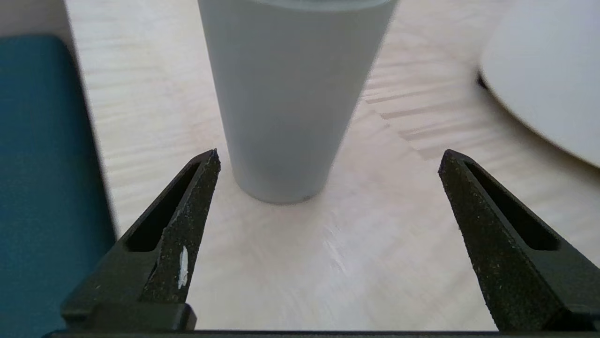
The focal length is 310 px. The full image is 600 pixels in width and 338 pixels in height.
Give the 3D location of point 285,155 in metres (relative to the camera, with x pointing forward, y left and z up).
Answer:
(0.141, 0.007, 0.008)

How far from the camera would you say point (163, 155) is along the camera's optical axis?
0.18 m

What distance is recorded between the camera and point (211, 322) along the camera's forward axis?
12.7cm

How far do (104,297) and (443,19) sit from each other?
426mm

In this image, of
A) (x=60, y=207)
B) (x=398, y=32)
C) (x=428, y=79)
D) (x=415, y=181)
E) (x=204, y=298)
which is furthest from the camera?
(x=60, y=207)

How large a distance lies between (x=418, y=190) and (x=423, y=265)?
0.161 ft

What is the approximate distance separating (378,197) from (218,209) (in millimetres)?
91

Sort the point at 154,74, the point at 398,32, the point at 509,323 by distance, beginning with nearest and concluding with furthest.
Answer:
the point at 509,323 < the point at 154,74 < the point at 398,32

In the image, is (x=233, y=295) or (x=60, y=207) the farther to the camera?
(x=60, y=207)

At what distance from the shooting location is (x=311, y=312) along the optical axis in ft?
0.44

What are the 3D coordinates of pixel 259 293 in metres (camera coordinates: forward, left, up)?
(0.137, 0.018, -0.054)

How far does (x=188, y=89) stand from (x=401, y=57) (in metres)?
0.20

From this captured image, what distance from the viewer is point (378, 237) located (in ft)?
0.53

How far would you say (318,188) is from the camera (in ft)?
0.57

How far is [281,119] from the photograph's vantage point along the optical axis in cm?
12.2

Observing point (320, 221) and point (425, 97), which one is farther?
point (425, 97)

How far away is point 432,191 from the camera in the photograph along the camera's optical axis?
7.39 inches

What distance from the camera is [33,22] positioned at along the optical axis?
79.5cm

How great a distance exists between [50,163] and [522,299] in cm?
67.2

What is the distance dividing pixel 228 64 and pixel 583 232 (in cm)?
21.8

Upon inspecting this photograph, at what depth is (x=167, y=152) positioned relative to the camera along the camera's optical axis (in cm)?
18.5

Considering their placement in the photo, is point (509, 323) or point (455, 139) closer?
point (509, 323)

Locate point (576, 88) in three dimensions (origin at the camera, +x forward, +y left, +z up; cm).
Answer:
(19.3, -17.5, 5.3)
